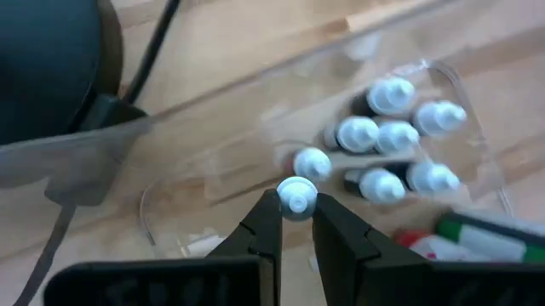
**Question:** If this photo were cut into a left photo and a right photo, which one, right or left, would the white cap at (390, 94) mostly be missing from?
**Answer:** left

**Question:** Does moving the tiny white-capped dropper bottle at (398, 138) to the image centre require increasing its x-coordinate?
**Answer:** no

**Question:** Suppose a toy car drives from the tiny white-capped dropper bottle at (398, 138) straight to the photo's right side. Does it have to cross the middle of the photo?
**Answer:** no

